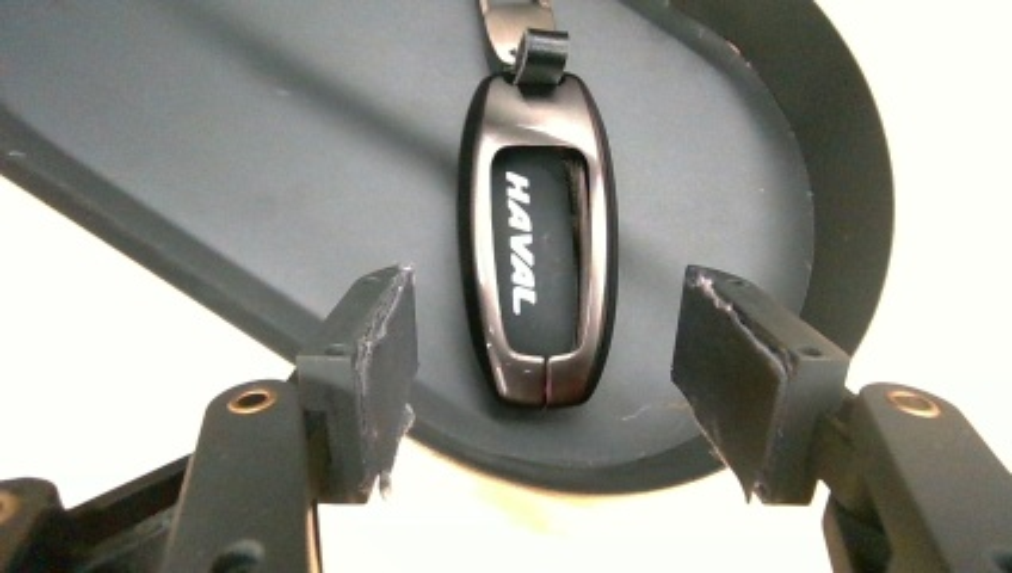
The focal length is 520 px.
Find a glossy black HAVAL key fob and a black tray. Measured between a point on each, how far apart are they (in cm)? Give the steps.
Glossy black HAVAL key fob: pixel (538, 268), depth ≈ 13.7 cm
Black tray: pixel (232, 130), depth ≈ 15.0 cm
Offset across the image ≈ 9.7 cm
Depth offset = 15.0 − 13.7 = 1.3 cm
Straight-line distance = √(offset across the image² + depth offset²) = √(9.7² + 1.3²) = 9.8 cm
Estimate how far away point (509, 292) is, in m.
0.135
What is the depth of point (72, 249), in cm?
14.4
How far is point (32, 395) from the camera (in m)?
0.136
